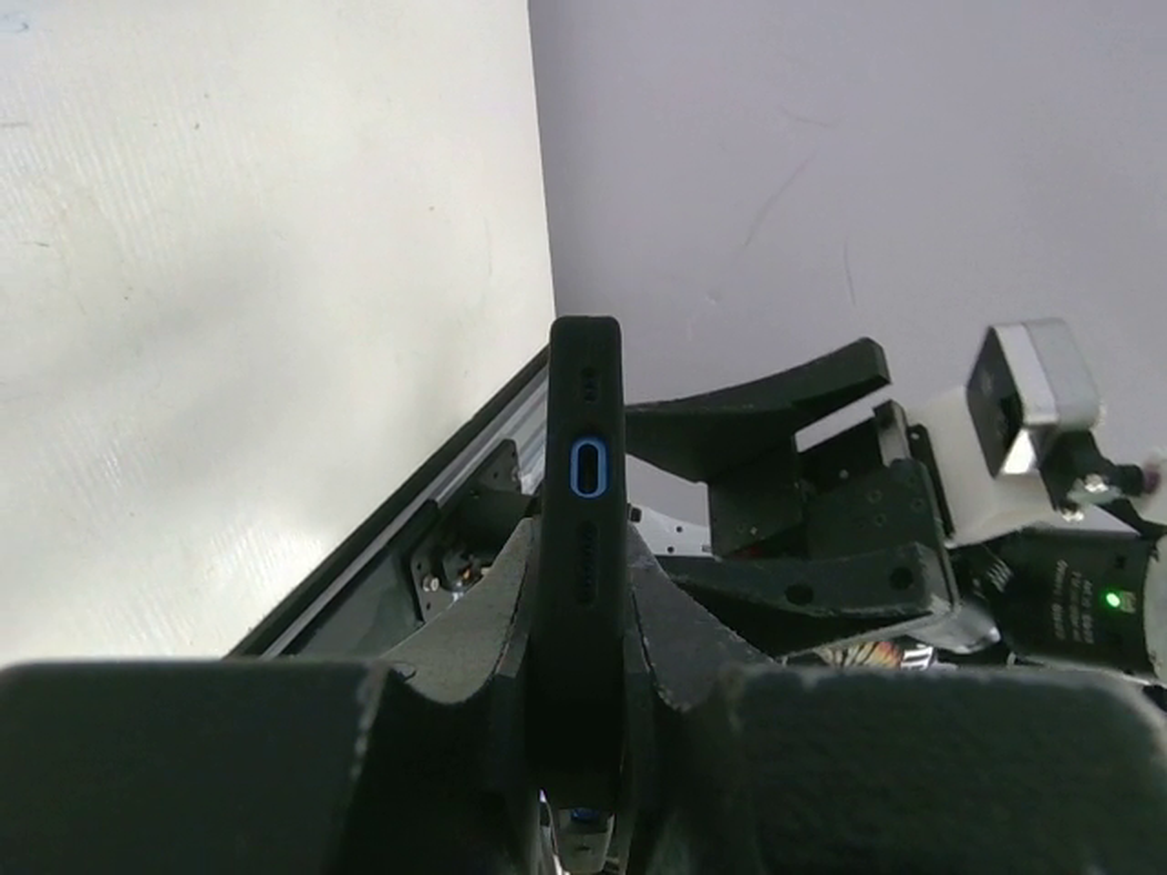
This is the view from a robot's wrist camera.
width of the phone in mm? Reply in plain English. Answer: Somewhere near 12 mm.
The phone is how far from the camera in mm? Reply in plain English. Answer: Approximately 109 mm.
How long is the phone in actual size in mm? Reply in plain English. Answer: Approximately 74 mm.
